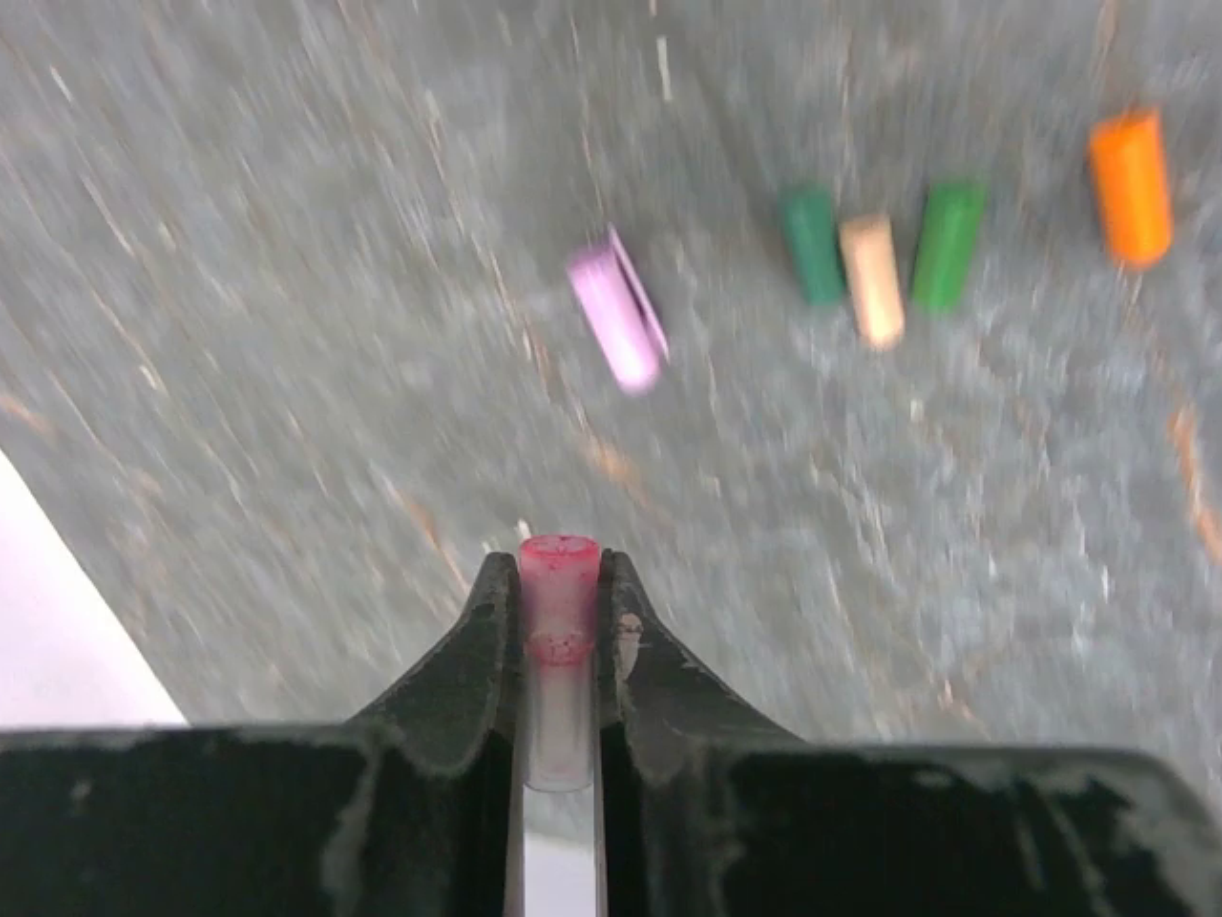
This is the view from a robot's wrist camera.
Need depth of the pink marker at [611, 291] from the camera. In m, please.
0.233 m
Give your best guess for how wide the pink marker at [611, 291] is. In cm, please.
1.9 cm
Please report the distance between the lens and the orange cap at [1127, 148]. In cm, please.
17.8 cm
